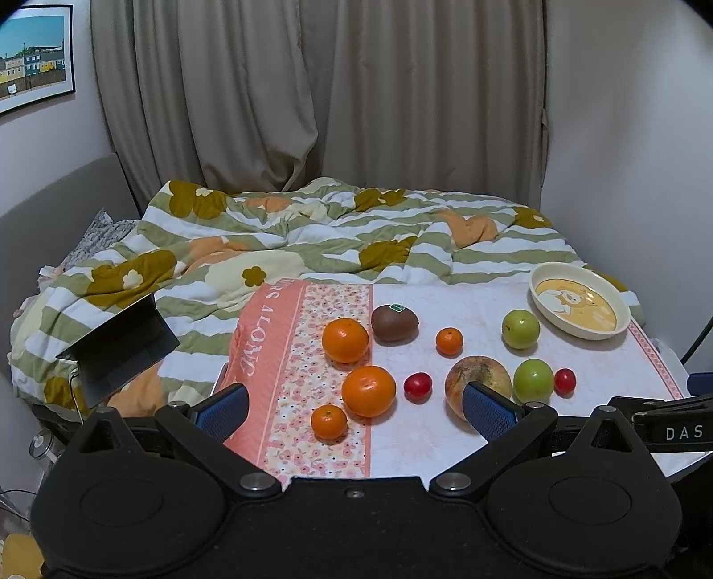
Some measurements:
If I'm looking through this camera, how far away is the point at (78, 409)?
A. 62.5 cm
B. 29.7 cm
A
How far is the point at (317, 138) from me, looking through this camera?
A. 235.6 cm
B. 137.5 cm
B
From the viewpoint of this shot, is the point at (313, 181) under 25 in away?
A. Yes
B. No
B
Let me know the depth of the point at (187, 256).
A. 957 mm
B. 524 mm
A
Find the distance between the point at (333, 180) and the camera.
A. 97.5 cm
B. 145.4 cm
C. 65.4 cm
B
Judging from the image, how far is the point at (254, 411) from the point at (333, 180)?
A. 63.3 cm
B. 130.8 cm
B
